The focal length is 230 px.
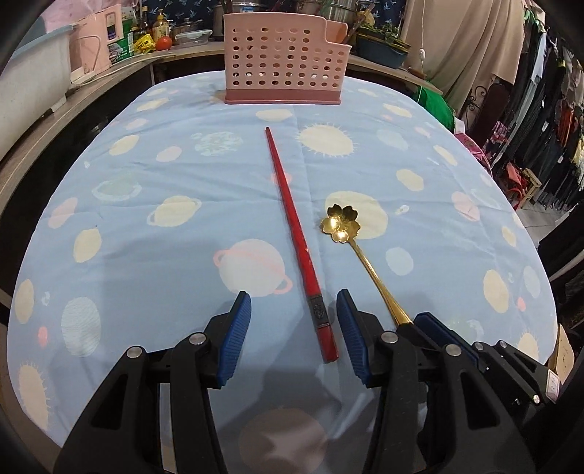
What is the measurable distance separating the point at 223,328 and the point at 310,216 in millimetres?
107

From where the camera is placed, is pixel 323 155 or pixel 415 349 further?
pixel 323 155

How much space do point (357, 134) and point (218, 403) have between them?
298 mm

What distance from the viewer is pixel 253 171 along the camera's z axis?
7.61 inches

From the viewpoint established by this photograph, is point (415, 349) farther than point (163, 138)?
No

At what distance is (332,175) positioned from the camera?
202 millimetres

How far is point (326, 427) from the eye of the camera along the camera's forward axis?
8.7 centimetres

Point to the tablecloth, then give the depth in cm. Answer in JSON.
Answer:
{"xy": [146, 226], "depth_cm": 14.8}

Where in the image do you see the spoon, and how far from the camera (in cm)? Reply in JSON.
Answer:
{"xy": [360, 255], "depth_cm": 15.3}

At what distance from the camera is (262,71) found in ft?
0.829

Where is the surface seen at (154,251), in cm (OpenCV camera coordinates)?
(-9.8, 1.1, 13.7)

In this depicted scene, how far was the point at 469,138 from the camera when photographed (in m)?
0.805

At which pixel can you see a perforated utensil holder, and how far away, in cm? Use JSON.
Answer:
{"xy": [283, 55], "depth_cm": 23.5}

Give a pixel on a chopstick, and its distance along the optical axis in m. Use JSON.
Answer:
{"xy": [296, 233], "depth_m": 0.155}

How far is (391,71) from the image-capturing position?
613mm

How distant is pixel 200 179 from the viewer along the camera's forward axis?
18.2cm

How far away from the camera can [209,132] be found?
0.229 metres

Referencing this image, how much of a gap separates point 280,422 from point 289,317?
2.48 inches

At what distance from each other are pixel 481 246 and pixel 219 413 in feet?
0.869

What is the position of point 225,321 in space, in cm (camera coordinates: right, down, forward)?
(-3.0, 3.8, 9.3)

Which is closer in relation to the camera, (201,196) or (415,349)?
(415,349)
